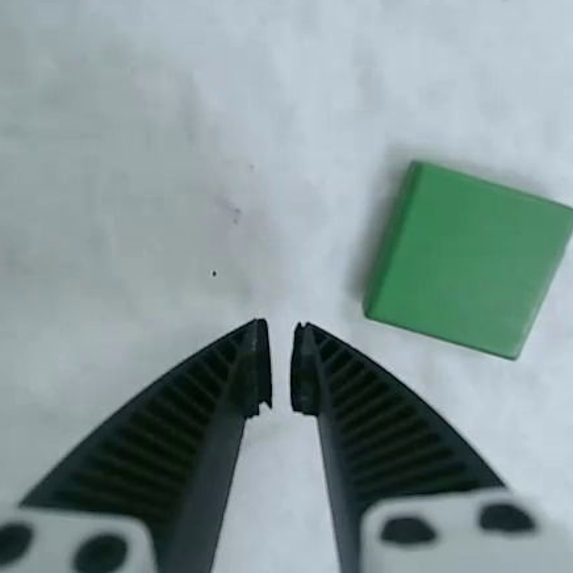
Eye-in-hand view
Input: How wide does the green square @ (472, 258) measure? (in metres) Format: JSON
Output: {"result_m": 0.037}
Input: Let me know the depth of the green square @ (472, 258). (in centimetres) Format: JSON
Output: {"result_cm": 12.6}
